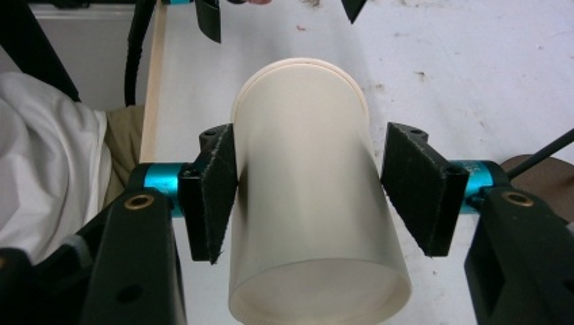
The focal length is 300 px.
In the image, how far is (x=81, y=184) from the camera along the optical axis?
0.284m

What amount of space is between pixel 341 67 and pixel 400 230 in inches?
6.65

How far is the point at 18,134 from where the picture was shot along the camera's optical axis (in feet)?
0.847

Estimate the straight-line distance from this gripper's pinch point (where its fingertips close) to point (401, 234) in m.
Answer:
0.140

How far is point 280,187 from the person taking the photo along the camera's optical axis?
83mm

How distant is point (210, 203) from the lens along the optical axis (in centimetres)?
7.5

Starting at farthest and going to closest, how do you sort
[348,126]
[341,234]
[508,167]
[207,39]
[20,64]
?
[20,64] > [207,39] > [508,167] > [348,126] > [341,234]

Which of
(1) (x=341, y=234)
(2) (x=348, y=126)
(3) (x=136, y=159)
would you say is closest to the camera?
(1) (x=341, y=234)

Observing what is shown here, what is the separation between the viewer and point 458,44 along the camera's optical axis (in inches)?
12.72

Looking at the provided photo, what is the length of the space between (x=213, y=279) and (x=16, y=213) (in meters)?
0.176

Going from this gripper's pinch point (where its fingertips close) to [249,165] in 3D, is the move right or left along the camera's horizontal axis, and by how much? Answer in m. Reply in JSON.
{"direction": "left", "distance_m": 0.021}

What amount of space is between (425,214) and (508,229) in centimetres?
2.0

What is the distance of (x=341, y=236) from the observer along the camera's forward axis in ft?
0.241

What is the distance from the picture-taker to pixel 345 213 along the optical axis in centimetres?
7.8

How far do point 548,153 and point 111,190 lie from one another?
37.1 cm

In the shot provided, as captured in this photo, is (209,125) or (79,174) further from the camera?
(79,174)

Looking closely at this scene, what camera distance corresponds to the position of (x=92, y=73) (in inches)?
45.07

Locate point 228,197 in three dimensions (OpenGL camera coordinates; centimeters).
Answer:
(-1.8, -1.1, -8.9)

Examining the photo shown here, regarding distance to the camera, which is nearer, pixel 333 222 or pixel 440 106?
pixel 333 222

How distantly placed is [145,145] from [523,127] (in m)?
0.340

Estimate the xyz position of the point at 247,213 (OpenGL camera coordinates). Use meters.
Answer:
(-0.012, -0.015, -0.087)

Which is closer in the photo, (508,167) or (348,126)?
(348,126)

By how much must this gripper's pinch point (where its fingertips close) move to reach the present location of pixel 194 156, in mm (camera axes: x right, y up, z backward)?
(-85, 11, -129)

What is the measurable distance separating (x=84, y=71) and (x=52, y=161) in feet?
3.649

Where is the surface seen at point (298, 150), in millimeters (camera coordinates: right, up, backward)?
(4, 3, -90)

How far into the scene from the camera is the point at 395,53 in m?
0.310

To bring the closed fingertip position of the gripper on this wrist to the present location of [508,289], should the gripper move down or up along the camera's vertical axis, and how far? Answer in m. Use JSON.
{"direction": "down", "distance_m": 0.017}
